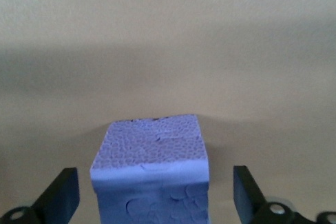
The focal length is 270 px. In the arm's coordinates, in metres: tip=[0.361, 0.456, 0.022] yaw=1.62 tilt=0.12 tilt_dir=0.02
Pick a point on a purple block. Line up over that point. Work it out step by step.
Purple block: at (153, 171)
Going straight down, the gripper lands at: (156, 170)
Gap right in the image ≈ 0.001 m
Gap up in the image ≈ 0.022 m
Image right, in the arm's axes = (cos(yaw), sin(yaw)) = (cos(1.62), sin(1.62)) = (-0.049, 0.999)
Image up, in the arm's axes = (-sin(yaw), cos(yaw)) = (-0.999, -0.049)
Move = gap right · image right + gap up · image up = 0.001 · (-0.049, 0.999) + 0.022 · (-0.999, -0.049) = (-0.022, 0.000) m
Goal = tip + move = (0.361, 0.456) + (-0.022, 0.000) = (0.339, 0.456) m
Length of the move = √((-0.022)² + 0.000²) = 0.022 m
Lined up before the move (within 0.02 m)? 0.022 ≥ 0.02, so no
